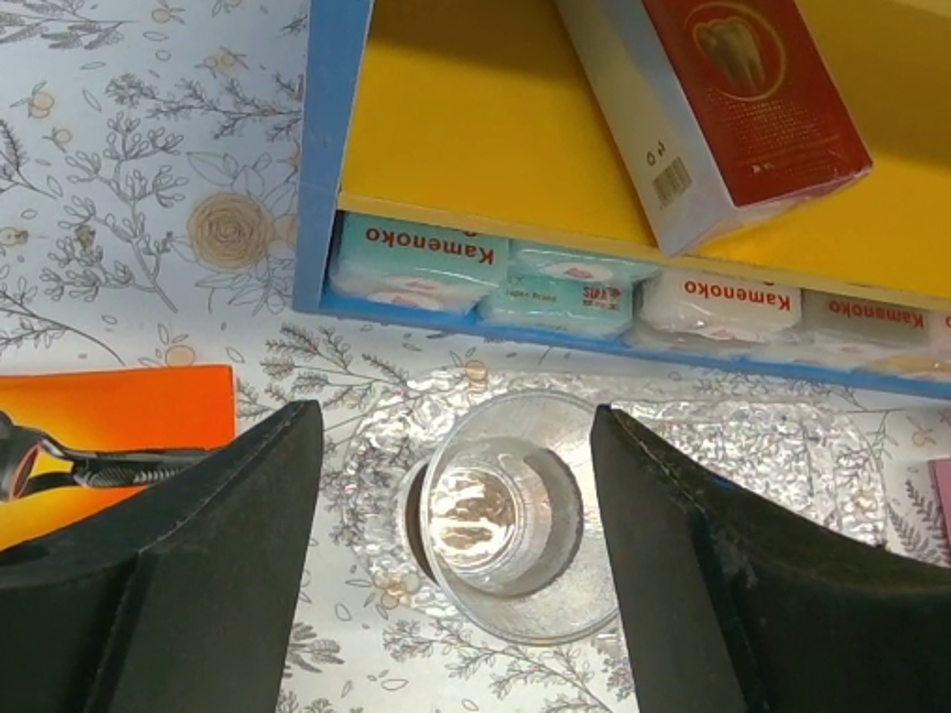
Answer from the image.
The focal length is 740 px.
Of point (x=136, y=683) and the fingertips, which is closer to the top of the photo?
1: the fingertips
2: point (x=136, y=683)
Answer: 1
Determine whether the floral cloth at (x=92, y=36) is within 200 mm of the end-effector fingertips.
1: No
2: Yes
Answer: 1
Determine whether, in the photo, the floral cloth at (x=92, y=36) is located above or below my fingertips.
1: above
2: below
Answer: 1
